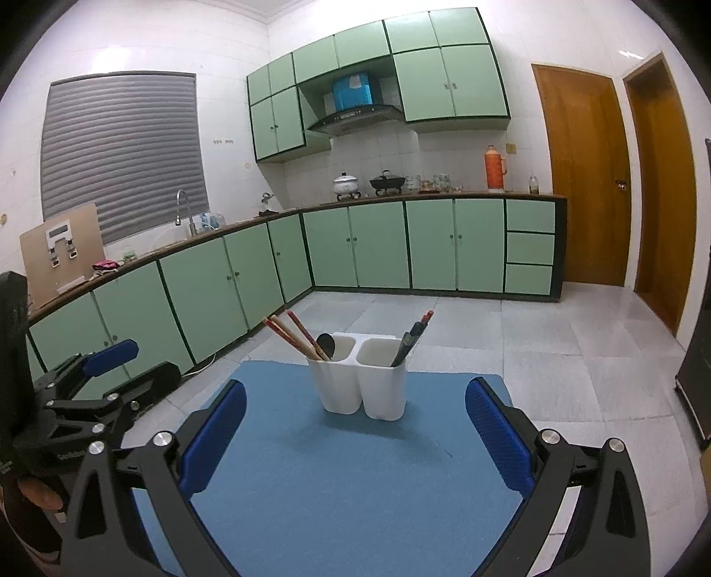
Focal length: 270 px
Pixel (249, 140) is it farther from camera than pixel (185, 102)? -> Yes
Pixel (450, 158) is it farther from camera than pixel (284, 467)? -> Yes
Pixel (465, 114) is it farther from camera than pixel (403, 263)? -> No
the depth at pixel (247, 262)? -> 5.9 ft
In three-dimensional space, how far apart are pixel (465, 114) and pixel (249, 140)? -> 6.7 ft
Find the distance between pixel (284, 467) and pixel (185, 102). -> 8.6 ft
